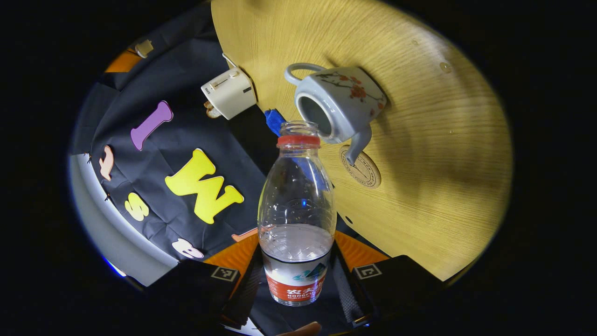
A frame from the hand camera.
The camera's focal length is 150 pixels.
Tell me whether the point at (218,83) is closer to the camera than the point at (201,197). Reply YES or NO. YES.
Tell me whether the point at (183,125) is closer to the camera than the point at (323,200). Reply YES or NO. NO.
Tell me whether the point at (378,181) is closer to the camera than the point at (195,135). Reply YES or NO. YES.
Tell me how far it is between the point at (306,245) and the point at (201,197). Answer in m. 0.710 m.
how far away is the point at (306,245) from the camera in this shot
Answer in m. 0.089 m.
